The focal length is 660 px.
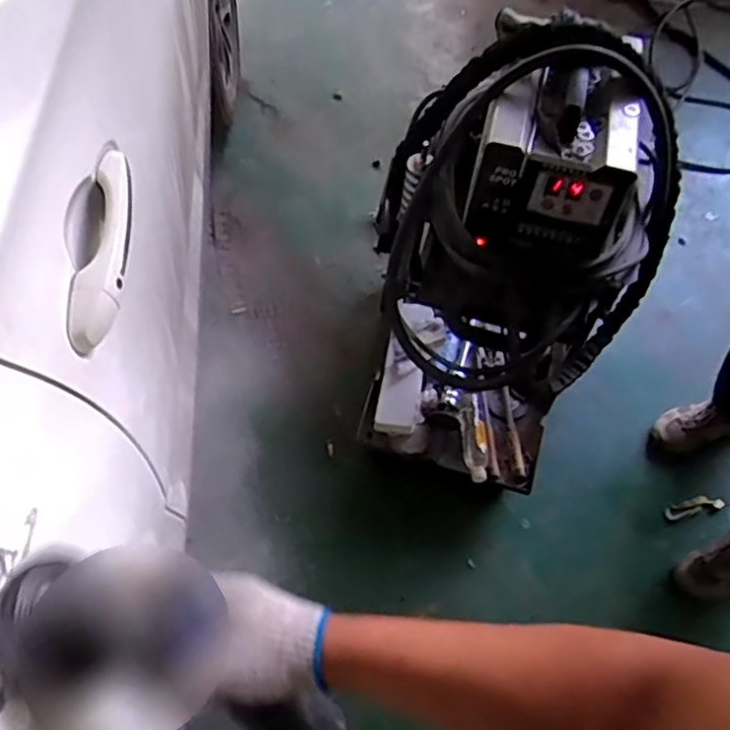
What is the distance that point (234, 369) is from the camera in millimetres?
1552

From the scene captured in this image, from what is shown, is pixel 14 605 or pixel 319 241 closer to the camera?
pixel 14 605

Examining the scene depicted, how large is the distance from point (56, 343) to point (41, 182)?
0.477 ft

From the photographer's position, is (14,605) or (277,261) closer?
(14,605)

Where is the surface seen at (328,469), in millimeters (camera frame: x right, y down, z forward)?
(-83, 240, 1513)

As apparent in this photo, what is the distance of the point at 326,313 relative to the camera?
1.802 meters

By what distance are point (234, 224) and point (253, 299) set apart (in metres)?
0.249

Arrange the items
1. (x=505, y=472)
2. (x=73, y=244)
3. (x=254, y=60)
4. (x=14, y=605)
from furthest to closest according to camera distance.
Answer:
1. (x=254, y=60)
2. (x=505, y=472)
3. (x=73, y=244)
4. (x=14, y=605)

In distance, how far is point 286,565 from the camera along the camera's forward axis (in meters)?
1.459

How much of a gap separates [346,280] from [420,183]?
0.799 m

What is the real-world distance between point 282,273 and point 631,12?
158.4cm

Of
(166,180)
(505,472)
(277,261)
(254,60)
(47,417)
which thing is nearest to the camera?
(47,417)

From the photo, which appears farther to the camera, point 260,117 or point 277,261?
point 260,117

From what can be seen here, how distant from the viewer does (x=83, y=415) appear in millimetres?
589

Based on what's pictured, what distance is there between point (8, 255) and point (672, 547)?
1470 millimetres

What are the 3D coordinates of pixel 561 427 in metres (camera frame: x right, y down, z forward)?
(0.456, 0.146, 1.537)

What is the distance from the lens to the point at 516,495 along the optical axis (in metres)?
1.518

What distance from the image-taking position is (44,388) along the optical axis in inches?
21.25

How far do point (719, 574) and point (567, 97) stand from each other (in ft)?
3.525

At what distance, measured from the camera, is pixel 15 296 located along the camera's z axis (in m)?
0.524

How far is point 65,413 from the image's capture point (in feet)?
1.847

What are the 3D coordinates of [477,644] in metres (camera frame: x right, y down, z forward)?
(0.077, 0.190, 0.445)

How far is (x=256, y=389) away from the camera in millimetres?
1535
